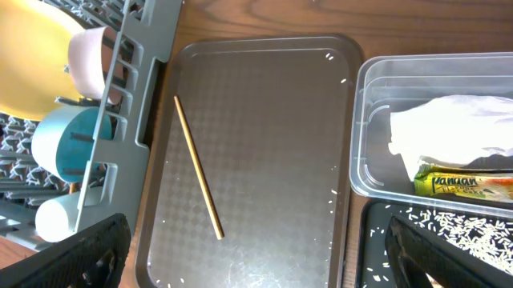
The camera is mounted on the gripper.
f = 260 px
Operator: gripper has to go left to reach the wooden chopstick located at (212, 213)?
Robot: yes
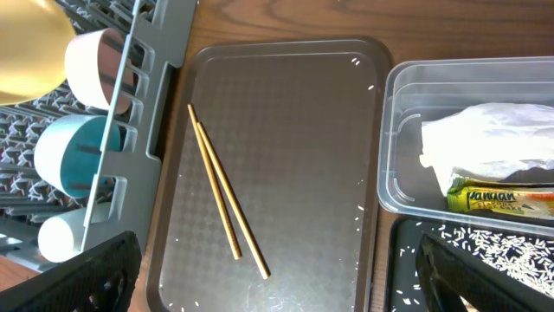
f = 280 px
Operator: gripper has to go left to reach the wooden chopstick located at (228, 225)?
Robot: yes
